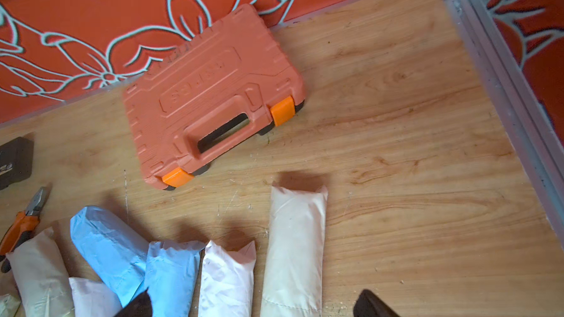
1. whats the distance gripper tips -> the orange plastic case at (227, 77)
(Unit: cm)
29.9
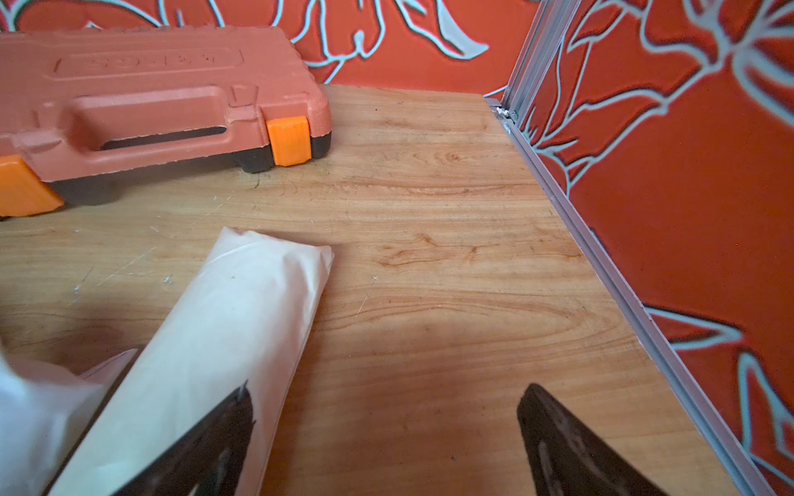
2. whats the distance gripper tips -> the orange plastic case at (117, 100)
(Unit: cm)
28.2
